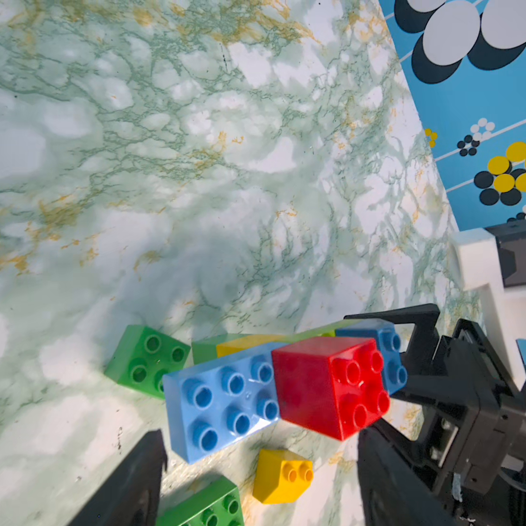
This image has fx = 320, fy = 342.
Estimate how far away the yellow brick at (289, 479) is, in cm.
23.4
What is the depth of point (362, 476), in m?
0.09
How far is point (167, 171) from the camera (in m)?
0.24
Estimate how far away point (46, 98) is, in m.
0.20
